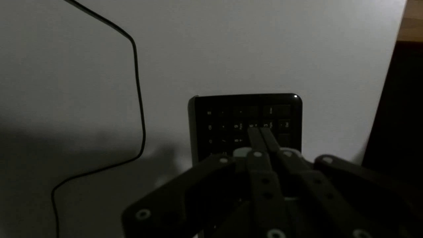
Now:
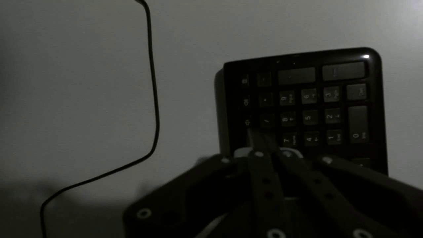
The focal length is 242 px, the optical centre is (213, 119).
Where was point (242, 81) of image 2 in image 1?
[207, 112]
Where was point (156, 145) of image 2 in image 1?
[144, 149]
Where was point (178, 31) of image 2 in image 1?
[160, 64]
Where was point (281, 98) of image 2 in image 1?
[234, 125]
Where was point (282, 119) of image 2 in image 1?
[234, 140]
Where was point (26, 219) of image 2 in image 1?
[38, 200]
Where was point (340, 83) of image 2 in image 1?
[274, 118]
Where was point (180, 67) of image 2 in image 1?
[161, 93]
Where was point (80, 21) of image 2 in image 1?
[74, 46]
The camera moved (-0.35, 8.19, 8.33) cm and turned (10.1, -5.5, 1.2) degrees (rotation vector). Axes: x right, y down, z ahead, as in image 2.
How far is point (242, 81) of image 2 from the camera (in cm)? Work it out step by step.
Same point in image 1: (207, 112)
Lens distortion: small
Without the rotation = (207, 112) rotated by (-10.1, 5.5, -1.2) degrees = (231, 155)
Disparity in y = 155 - 81 = 74 px
Pixels from centre = 155 - 119 = 36 px
Depth = (focal length × move down - pixels from centre × move ahead) / disparity = (242 × 8.19 - 36 × 8.33) / 74 = (1981.98 - 299.88) / 74 = 1682.1 / 74 = 22.7 cm
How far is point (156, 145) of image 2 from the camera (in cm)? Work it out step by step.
Same point in image 1: (144, 149)
Lens distortion: small
Without the rotation = (144, 149) rotated by (-10.1, 5.5, -1.2) degrees = (168, 194)
Disparity in y = 194 - 145 = 49 px
Pixels from centre = 194 - 119 = 75 px
Depth = (focal length × move down - pixels from centre × move ahead) / disparity = (242 × 8.19 - 75 × 8.33) / 49 = (1981.98 - 624.75) / 49 = 1357.23 / 49 = 27.7 cm
